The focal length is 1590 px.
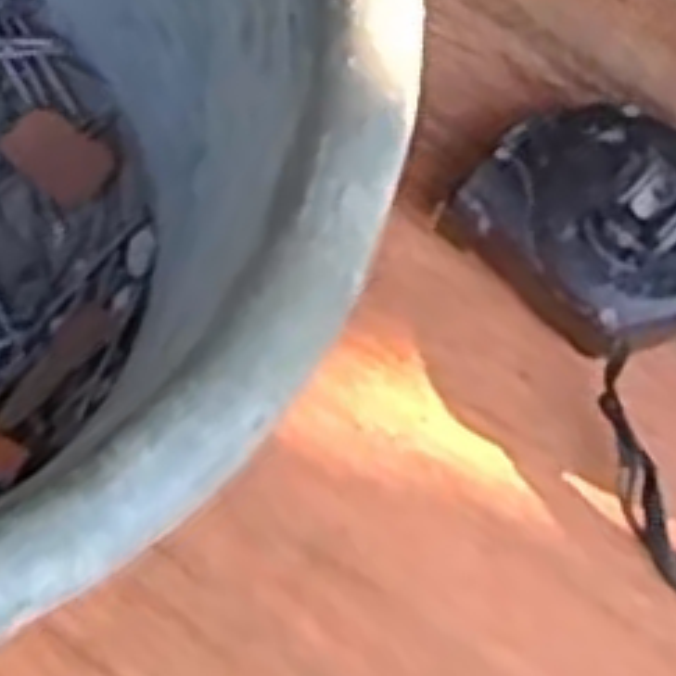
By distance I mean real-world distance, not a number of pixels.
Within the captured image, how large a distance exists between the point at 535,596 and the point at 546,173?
0.11 metres

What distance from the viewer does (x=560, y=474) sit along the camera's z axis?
42.7cm

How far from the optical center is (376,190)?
0.27 metres

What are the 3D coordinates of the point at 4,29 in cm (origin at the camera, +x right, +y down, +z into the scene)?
(-9.0, -8.3, 42.0)

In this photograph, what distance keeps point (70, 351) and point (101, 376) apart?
1.0 centimetres

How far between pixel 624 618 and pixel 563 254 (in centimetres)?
9.2

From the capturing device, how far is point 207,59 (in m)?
0.35

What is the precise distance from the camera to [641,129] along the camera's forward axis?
1.369 feet

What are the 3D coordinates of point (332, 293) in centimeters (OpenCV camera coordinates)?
(-0.1, -0.7, 26.3)

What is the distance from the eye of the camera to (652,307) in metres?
0.41

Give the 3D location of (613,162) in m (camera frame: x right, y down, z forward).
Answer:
(0.070, -0.045, 0.413)

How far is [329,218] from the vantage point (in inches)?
10.41

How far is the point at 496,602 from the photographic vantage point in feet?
1.36

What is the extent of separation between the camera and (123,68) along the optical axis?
0.41 metres

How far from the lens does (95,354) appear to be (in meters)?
0.40
